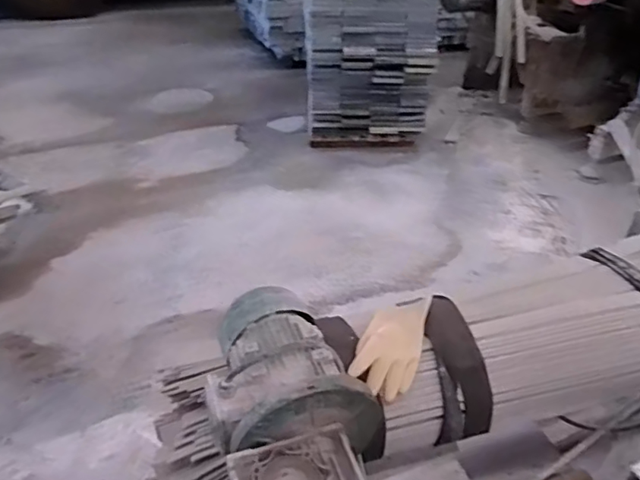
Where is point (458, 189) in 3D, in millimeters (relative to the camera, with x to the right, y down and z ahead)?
(700, -254, 2702)

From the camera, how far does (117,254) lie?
2.248 meters

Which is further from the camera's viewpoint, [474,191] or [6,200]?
[474,191]

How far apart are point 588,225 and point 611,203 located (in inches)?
9.45

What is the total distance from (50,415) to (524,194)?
2.234m

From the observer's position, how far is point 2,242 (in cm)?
218.1

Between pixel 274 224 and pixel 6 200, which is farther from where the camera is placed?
pixel 274 224

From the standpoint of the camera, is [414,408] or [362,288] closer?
[414,408]

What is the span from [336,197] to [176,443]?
1.860m

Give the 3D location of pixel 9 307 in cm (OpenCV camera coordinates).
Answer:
(-109.7, 24.0, 195.9)

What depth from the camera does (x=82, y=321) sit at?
1.877 m

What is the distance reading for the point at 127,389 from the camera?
67.58 inches

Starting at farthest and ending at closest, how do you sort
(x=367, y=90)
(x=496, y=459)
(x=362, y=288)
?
(x=367, y=90)
(x=362, y=288)
(x=496, y=459)

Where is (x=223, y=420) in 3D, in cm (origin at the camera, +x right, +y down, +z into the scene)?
(-12.1, 22.7, 68.7)

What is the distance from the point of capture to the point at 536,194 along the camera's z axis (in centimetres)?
268.7

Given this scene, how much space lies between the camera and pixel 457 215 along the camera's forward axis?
246.2cm

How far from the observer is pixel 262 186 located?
108.42 inches

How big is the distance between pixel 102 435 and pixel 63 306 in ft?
2.034

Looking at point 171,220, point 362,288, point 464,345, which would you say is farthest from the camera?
point 171,220

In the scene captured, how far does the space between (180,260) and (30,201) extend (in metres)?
0.727

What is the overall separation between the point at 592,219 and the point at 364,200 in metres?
1.072

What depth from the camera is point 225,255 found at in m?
2.300

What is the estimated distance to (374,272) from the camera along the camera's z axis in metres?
2.212
